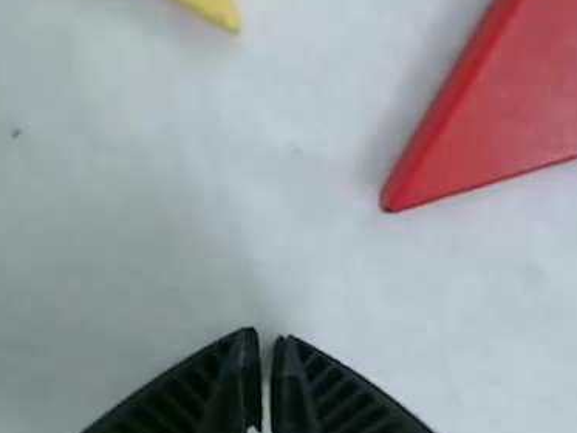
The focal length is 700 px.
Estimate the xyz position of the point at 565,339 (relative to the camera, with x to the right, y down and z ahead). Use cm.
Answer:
(4.9, 2.2, 12.2)

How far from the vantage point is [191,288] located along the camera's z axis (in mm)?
118

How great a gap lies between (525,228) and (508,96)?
0.083 feet

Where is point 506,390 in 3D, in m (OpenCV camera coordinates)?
(0.040, 0.032, 0.125)

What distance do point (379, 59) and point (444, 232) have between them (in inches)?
1.19

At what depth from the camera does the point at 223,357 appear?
0.371 feet

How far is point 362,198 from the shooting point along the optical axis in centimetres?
11.4

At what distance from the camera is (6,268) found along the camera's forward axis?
117 mm

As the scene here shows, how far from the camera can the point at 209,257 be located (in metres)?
0.117

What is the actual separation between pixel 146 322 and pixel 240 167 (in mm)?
32

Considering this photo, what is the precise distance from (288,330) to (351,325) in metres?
0.011

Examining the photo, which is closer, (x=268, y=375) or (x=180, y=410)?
(x=180, y=410)

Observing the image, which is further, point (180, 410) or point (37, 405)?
point (37, 405)

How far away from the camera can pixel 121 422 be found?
9.9 centimetres

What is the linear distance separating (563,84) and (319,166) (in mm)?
38

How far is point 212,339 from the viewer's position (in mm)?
121

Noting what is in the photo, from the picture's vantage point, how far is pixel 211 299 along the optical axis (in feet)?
0.391

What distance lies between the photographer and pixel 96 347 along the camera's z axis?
12.2 cm

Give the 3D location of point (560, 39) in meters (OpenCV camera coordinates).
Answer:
(0.038, -0.025, 0.099)

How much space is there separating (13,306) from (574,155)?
3.69 inches
